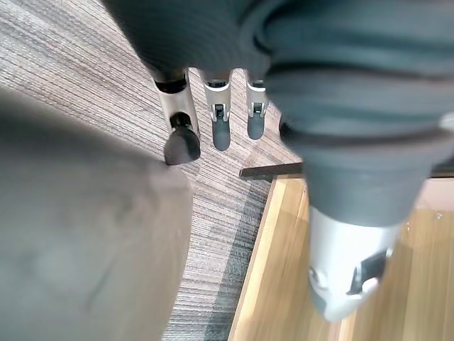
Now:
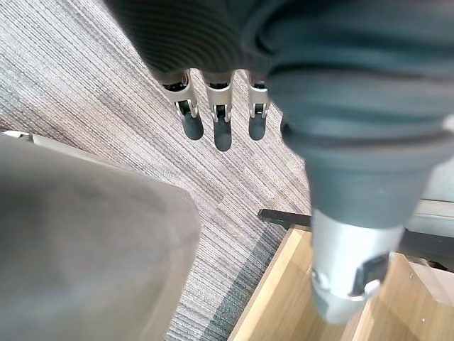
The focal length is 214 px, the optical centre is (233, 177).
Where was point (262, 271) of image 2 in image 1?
[256, 226]
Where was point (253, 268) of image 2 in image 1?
[248, 227]
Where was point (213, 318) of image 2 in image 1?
[222, 282]
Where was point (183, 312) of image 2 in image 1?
[192, 286]
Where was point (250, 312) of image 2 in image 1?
[255, 267]
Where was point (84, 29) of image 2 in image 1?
out of view
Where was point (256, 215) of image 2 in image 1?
[237, 177]
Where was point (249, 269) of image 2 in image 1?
[244, 229]
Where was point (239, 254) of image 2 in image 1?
[231, 218]
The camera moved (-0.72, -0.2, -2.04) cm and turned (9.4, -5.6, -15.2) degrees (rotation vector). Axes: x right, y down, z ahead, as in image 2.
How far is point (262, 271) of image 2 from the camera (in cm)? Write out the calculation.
Match in image 1: (256, 226)
Lens distortion: small
Without the rotation = (256, 226) rotated by (-9.4, 5.6, 15.2) degrees = (260, 273)
Disparity in x = 260 - 262 = -2 px, too small to triangulate
Estimated depth ≈ 51.6 cm
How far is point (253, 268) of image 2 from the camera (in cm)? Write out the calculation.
Match in image 1: (248, 227)
Lens distortion: small
Without the rotation = (248, 227) rotated by (-9.4, 5.6, 15.2) degrees = (251, 271)
Disparity in y = 271 - 268 = 3 px, too small to triangulate
Estimated depth ≈ 50.5 cm
